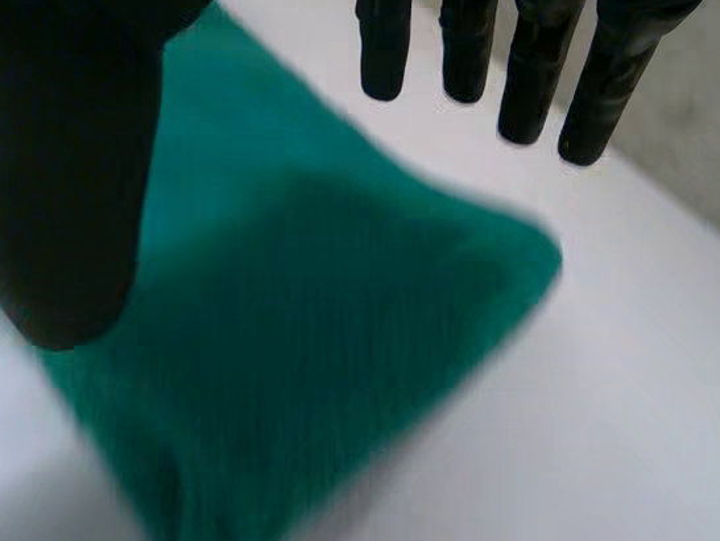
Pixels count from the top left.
Of the surface at <613, 197> and the surface at <404, 145>, which lies nearer to the camera? Format: JSON
Answer:
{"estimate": "surface at <404, 145>"}
Distance to the surface at <662, 188> exceeds distance to the surface at <525, 209> by how much in centimeters? Format: JSON
Answer:
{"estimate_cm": 16.0}
How long would a straight line from the surface at <525, 209> to the surface at <694, 148> be in centimeters? Format: JSON
Answer:
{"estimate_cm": 27.1}
How far does the camera sit from the surface at <711, 308> in centimeters? Format: JSON
Answer:
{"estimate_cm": 41.9}
